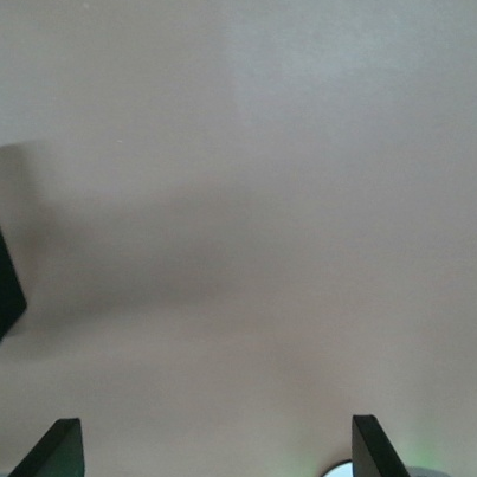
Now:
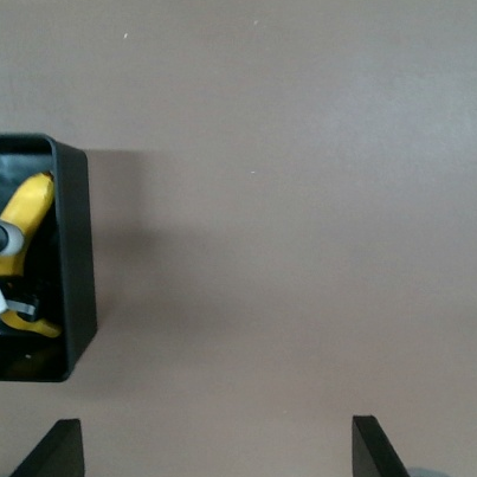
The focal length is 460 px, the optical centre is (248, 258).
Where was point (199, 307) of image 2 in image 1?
[107, 267]
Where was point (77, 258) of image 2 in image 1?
out of view
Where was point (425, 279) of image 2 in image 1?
[293, 204]
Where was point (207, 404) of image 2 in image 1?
[137, 347]
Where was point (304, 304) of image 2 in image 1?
[195, 246]
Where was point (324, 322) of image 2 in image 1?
[216, 258]
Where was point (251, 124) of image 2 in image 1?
[107, 99]
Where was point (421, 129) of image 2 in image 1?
[257, 71]
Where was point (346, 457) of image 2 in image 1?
[264, 368]
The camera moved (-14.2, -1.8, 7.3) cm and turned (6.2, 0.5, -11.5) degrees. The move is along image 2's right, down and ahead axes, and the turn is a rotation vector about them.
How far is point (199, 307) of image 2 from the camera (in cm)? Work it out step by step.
Match in image 1: (107, 267)
Lens distortion: small
Corrected for the turn = (107, 267) rotated by (-6.2, -0.5, 11.5) degrees = (98, 288)
Disparity in x = 98 − 199 = -101 px
Pixels from centre = 98 − 248 = -150 px
Depth = (focal length × move right − pixels from centre × move ahead) ÷ disparity = (460 × (-14.2) − (-150) × 7.3) ÷ (-101) = (-6532 − (-1095)) ÷ (-101) = -5437 ÷ (-101) = 53.8 cm
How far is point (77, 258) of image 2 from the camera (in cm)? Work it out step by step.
Match in image 1: out of view, so can't triangulate
Depth by eye ≈ 46.4 cm
